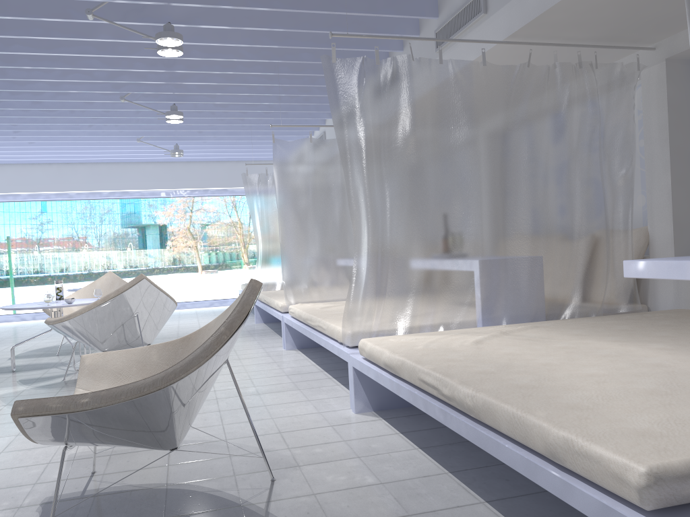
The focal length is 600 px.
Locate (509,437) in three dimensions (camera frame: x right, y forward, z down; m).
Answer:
(0.46, 1.67, 0.50)

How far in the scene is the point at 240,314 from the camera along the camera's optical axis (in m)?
2.05

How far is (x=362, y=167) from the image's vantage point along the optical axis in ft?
10.2

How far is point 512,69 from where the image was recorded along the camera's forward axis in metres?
3.40

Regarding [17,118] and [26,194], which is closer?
[17,118]

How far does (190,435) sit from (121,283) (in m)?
3.79

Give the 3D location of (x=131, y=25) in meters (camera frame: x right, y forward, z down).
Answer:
(-1.56, 4.35, -1.70)

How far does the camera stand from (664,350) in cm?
222

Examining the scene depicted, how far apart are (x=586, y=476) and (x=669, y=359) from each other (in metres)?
0.93

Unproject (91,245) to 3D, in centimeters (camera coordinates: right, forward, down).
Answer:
(-474, 1117, -25)

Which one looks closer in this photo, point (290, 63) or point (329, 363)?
point (329, 363)

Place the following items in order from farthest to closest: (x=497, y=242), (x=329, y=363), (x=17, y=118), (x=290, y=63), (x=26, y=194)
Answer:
1. (x=26, y=194)
2. (x=17, y=118)
3. (x=290, y=63)
4. (x=329, y=363)
5. (x=497, y=242)

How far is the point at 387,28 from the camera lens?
14.8 feet

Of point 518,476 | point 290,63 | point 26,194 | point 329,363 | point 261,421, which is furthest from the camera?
point 26,194

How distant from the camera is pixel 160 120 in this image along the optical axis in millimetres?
7083

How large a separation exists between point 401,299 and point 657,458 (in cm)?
205

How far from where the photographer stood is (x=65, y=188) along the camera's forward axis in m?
9.42

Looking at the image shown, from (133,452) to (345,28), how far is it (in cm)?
325

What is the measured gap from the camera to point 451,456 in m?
2.39

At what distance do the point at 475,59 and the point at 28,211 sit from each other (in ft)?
31.9

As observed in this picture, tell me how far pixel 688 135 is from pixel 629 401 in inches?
105

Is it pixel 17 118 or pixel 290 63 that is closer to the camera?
pixel 290 63

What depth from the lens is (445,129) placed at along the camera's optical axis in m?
3.29
